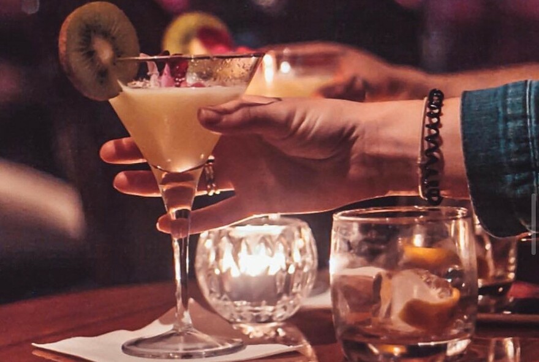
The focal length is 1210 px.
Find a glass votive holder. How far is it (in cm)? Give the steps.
Pixel: (257, 268)
Edge pixels: (198, 284), (316, 252)
Size in pixels = √((316 − 198)² + (284 − 252)²) = 122 px
Real size ≈ 7.8 cm
Distance from the camera = focal length × real size ÷ size in pixels = 1210 × 7.8 ÷ 122 = 77.4 cm
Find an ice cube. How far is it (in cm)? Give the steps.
Pixel: (408, 292)
Edge pixels: (378, 311), (443, 278)
Size in pixels = √((443 − 378)² + (311 − 278)²) = 73 px
Real size ≈ 3.9 cm
Distance from the camera = focal length × real size ÷ size in pixels = 1210 × 3.9 ÷ 73 = 64.6 cm
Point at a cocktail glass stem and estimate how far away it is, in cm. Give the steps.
Pixel: (181, 267)
Edge pixels: (180, 211), (182, 330)
Size in pixels = √((182 − 180)² + (330 − 211)²) = 119 px
Real size ≈ 7.3 cm
Distance from the camera = focal length × real size ÷ size in pixels = 1210 × 7.3 ÷ 119 = 74.2 cm
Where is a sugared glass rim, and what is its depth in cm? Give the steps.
Pixel: (192, 56)
Edge pixels: (116, 59), (263, 54)
Size in pixels = √((263 − 116)² + (59 − 54)²) = 147 px
Real size ≈ 8.7 cm
Distance from the camera = focal length × real size ÷ size in pixels = 1210 × 8.7 ÷ 147 = 71.6 cm
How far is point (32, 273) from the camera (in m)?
1.13
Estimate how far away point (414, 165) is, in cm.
80.9
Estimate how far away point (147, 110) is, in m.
0.76
